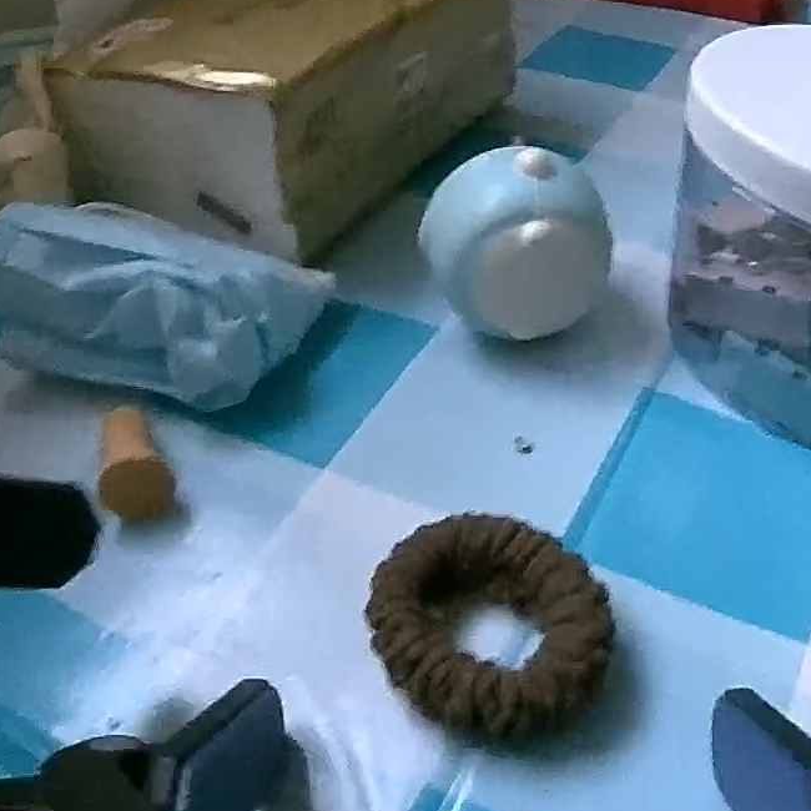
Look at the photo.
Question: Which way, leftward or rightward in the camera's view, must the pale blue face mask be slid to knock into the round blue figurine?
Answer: Rightward

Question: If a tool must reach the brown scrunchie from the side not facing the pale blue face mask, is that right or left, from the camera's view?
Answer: Right

